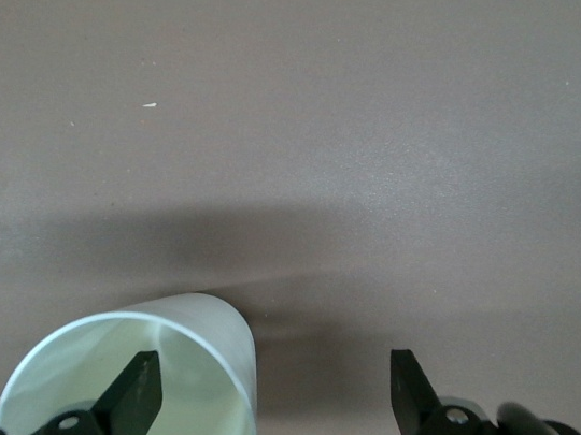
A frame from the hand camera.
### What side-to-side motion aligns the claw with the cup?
Left: 0.035 meters.

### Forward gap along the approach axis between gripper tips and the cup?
0.027 meters.

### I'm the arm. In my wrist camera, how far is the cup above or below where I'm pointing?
Down: 0.047 meters.

